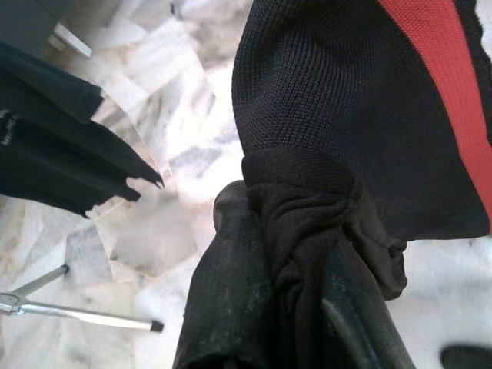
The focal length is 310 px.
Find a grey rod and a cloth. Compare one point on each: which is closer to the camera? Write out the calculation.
Grey rod: pixel (91, 317), depth ~ 78.0 cm
Cloth: pixel (342, 80), depth ~ 9.0 cm
Depths: 9.0 < 78.0
Closer to the camera: cloth
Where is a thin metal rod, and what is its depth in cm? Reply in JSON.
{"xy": [41, 280], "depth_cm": 89.4}
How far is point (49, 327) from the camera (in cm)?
101.8
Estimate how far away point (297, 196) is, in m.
0.068
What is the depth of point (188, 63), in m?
1.130
